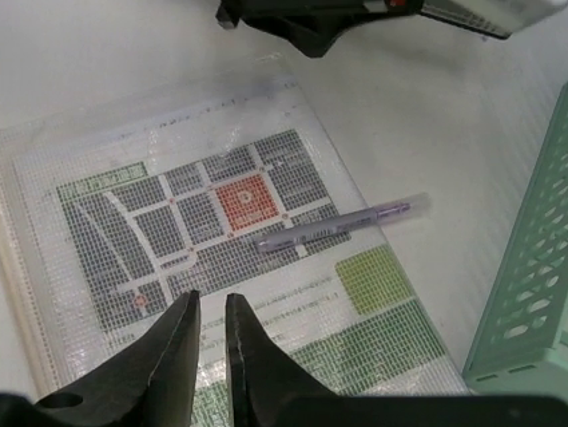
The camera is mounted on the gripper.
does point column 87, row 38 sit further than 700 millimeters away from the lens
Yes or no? no
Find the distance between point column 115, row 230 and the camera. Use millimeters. It's 330 millimeters away.
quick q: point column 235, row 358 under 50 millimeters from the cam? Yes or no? no
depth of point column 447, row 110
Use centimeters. I'd estimate 41.0 centimeters.
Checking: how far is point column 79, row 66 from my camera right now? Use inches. Point column 79, row 66 sits about 15.1 inches away.
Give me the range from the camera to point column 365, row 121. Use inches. About 15.6 inches.
